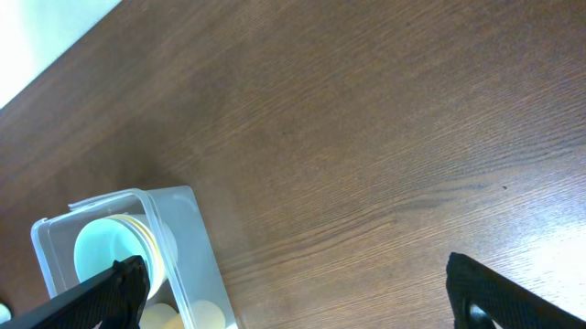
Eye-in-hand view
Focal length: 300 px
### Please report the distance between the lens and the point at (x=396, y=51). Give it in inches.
Its depth is about 12.4 inches.

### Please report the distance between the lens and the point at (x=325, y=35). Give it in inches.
Its depth is about 13.2 inches.

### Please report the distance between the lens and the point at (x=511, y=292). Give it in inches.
Its depth is about 2.7 inches.

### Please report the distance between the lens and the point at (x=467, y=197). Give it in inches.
Its depth is about 12.1 inches.

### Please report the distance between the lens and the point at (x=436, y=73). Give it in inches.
Its depth is about 12.0 inches.

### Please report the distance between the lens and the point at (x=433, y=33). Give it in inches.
Its depth is about 11.9 inches.

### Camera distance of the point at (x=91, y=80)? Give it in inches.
Looks like 17.4 inches.

